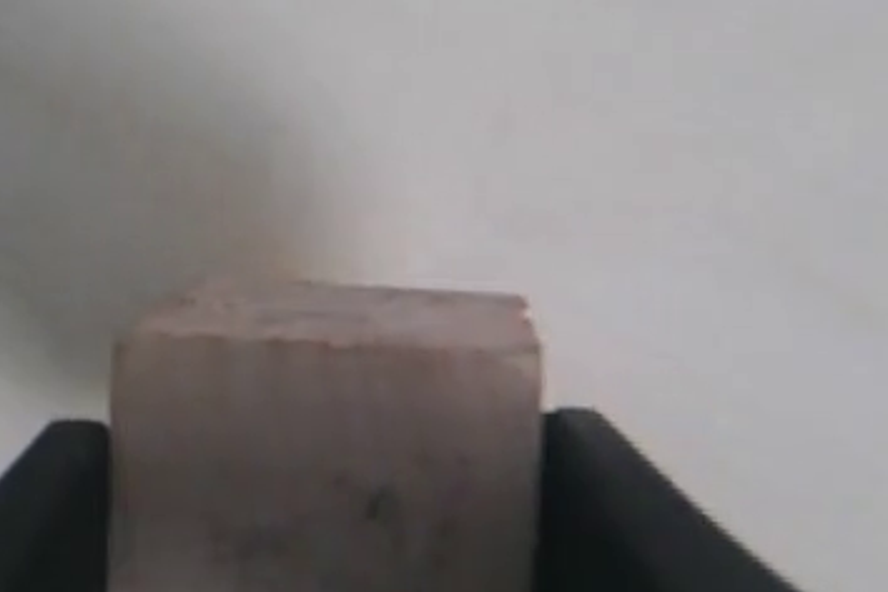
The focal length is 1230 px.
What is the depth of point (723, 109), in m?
0.164
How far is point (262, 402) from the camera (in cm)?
11.0
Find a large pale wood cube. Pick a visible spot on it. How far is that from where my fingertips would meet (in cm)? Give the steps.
Where the fingertips would meet: at (324, 513), depth: about 12.0 cm
Large pale wood cube: at (324, 450), depth: about 10.9 cm
Ahead = object depth - fingertip depth = 10.9 - 12.0 = -1.1 cm
Right of the fingertips: about 0.0 cm
Down from the fingertips: about -0.9 cm
Straight-line distance = sqrt(ahead^2 + right^2 + down^2) = sqrt((-1.1)^2 + 0.0^2 + (-0.9)^2) = 1.4 cm
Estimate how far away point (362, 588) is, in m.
0.109
